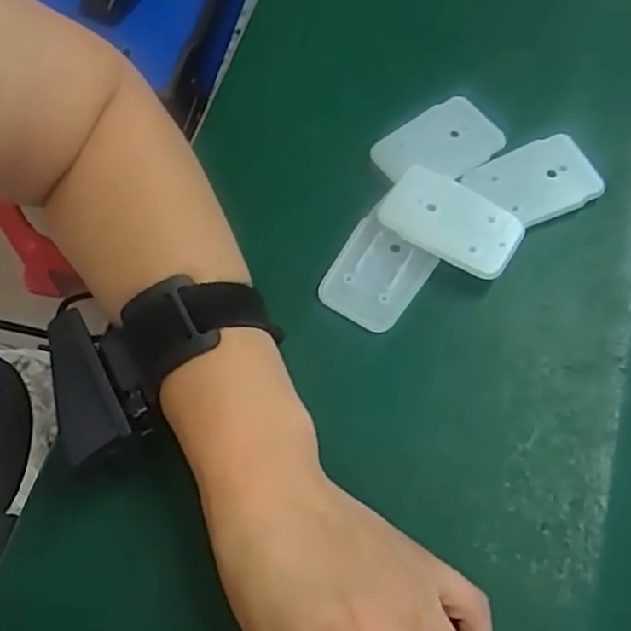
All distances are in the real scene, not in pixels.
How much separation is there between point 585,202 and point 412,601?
217 mm

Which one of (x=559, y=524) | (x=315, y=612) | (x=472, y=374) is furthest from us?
(x=472, y=374)

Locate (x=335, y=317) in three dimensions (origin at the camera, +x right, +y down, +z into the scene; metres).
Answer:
(0.010, 0.001, 0.321)

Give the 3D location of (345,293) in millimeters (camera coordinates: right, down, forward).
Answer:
(15, -11, 324)

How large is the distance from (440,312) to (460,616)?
0.137 meters

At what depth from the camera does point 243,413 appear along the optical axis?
244 mm

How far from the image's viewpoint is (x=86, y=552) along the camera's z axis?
29.6 cm

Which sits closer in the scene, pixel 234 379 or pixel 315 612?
pixel 315 612

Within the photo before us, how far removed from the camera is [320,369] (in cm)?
31.5

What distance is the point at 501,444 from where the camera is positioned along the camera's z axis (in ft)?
0.972

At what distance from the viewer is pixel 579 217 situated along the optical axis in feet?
1.087

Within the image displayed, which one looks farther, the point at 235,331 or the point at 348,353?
the point at 348,353

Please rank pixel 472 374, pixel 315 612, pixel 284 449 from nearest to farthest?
pixel 315 612, pixel 284 449, pixel 472 374

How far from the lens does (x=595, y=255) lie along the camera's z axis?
32.1 centimetres

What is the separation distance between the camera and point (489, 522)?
11.14 inches

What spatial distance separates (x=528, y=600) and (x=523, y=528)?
0.029m

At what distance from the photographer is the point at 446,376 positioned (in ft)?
1.018

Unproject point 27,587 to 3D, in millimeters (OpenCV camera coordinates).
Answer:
(-129, 122, 289)

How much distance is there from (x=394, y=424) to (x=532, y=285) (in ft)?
0.321

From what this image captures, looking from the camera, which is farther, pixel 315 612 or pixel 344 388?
pixel 344 388

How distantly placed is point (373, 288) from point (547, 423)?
104mm

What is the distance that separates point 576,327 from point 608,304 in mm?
19

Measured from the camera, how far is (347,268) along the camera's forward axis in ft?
1.076
